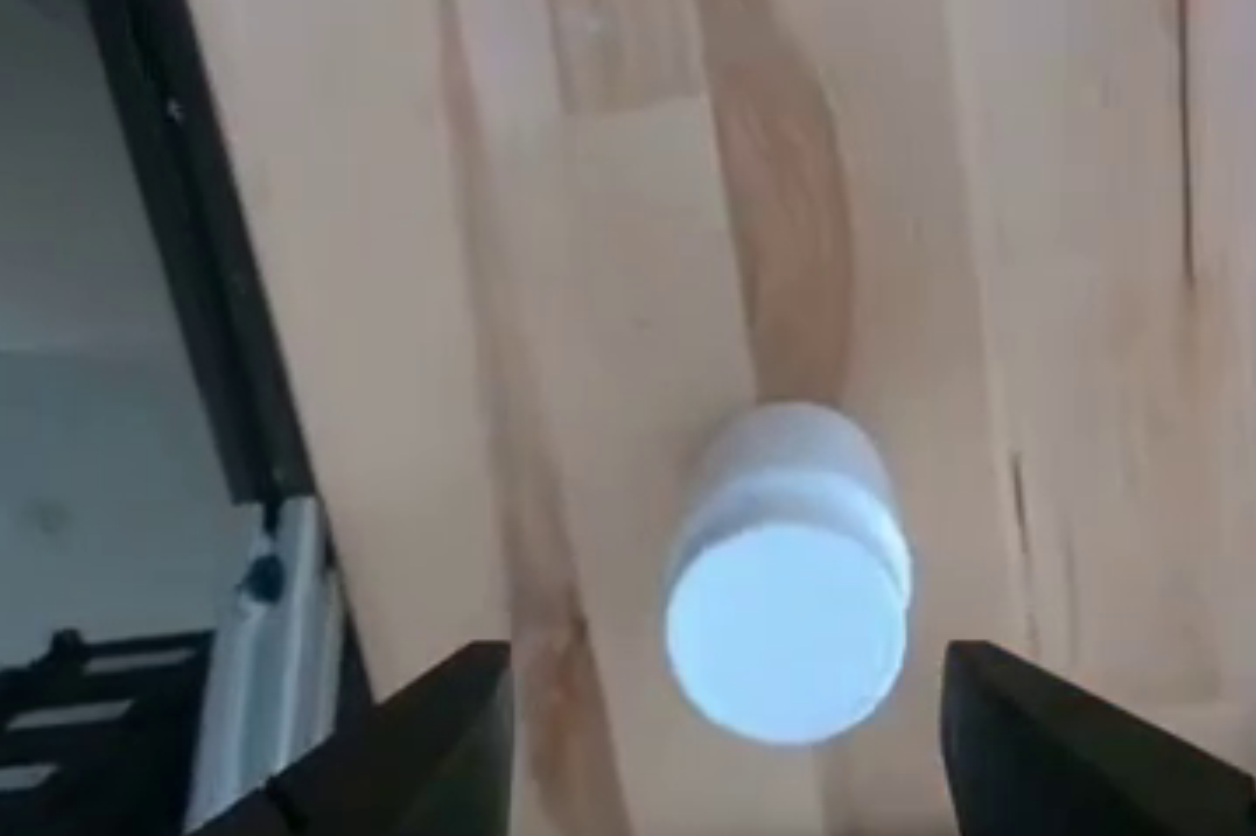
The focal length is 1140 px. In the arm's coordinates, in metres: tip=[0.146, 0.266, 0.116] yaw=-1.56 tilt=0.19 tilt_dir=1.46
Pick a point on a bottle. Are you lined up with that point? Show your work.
Bottle: pixel (788, 571)
Where the gripper would land: (793, 503)
Gap right in the picture: about 0.000 m
Gap up in the picture: about -0.008 m
Picture right, in the arm's axes = (cos(yaw), sin(yaw)) = (cos(-1.56), sin(-1.56)) = (0.011, -1.000)
Picture up, in the arm's axes = (-sin(yaw), cos(yaw)) = (1.000, 0.011)
Move = gap right * picture right + gap up * picture up = 0.000 * (0.011, -1.000) + (-0.008) * (1.000, 0.011) = (-0.008, 0.000) m
New position = tip + move = (0.146, 0.266) + (-0.008, 0.000) = (0.138, 0.266) m
Distance to move = sqrt((-0.008)^2 + 0.000^2) = 0.008 m
Lined up (within 0.02 m)? 0.008 < 0.02, so yes
